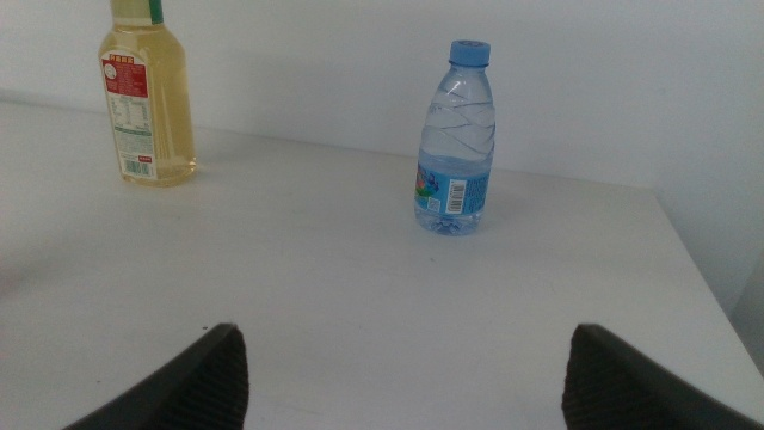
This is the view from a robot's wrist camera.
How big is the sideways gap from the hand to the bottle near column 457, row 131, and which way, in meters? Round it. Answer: 0.06 meters to the right
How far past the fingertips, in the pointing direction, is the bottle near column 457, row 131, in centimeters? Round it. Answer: 35 centimeters
